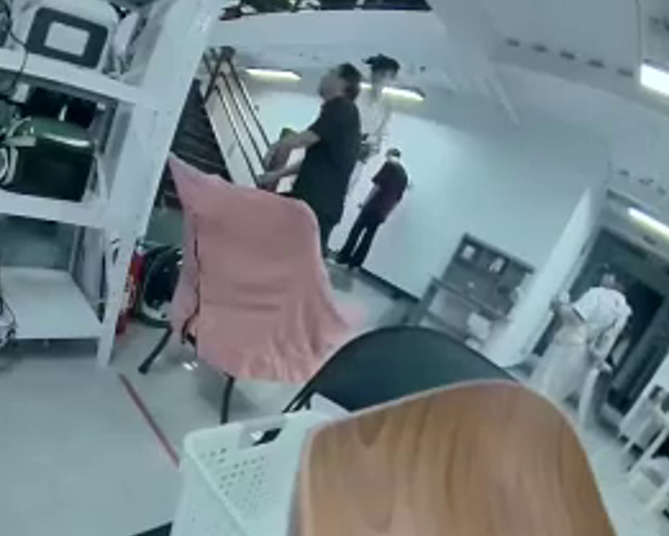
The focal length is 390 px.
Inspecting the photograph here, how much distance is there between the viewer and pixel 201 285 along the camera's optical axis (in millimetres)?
1170

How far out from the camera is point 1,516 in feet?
1.904

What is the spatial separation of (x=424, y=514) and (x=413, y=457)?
0.030 m

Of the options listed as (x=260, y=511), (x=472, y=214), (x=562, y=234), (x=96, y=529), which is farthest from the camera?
(x=472, y=214)

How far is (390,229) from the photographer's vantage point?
4.892m

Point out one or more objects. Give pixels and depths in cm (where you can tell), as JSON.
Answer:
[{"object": "tray", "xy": [485, 503], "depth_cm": 17.6}, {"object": "basket", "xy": [229, 493]}]

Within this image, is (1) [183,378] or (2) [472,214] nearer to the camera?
(1) [183,378]

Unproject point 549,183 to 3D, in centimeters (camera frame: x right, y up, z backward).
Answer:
(225.0, 97.7, -400.3)

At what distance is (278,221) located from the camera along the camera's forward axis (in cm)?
98.1

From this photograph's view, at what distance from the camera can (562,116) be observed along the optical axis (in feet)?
12.690

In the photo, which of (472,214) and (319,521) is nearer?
(319,521)

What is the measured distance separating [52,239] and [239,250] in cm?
122.1

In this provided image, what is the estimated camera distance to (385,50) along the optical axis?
14.959 feet

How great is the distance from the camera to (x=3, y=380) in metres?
1.001

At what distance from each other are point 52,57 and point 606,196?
18.603ft

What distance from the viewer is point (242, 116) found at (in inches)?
212.22

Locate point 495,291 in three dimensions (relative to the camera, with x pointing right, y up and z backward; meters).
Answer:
(1.716, -0.191, -4.061)

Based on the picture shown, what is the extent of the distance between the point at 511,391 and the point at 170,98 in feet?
5.726
